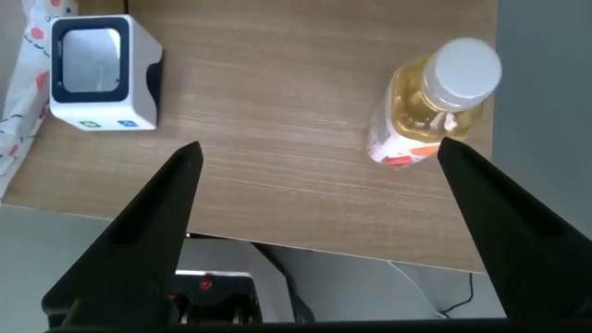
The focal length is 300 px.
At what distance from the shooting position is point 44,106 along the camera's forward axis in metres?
0.361

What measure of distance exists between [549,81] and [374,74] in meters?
1.145

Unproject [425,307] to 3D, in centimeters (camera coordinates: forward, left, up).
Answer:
(99.1, -43.4, -47.2)

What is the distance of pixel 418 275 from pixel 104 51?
1048 mm

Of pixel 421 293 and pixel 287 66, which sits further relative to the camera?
pixel 421 293

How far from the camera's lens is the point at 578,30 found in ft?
3.722

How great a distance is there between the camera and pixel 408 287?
1005 mm

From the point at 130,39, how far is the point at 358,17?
27.3 cm

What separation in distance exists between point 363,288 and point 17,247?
4.125ft

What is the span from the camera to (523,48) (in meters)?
1.142

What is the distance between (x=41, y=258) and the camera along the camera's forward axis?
1092mm

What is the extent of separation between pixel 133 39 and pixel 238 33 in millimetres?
126

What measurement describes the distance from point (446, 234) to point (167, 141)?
0.340m

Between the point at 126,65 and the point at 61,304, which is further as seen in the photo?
the point at 126,65

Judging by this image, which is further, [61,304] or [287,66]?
[287,66]

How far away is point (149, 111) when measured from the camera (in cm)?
35.2

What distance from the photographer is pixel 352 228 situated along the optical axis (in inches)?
13.25

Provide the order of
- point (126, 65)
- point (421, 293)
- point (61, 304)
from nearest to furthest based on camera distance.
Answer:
point (61, 304), point (126, 65), point (421, 293)

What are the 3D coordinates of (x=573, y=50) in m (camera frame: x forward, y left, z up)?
(1.124, -1.044, 0.425)

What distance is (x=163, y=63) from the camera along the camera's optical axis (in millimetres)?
389

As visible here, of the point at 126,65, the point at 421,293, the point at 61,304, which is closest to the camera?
the point at 61,304

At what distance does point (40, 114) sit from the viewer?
35.7cm

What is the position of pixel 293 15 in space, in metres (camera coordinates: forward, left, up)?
(0.396, 0.001, 0.196)
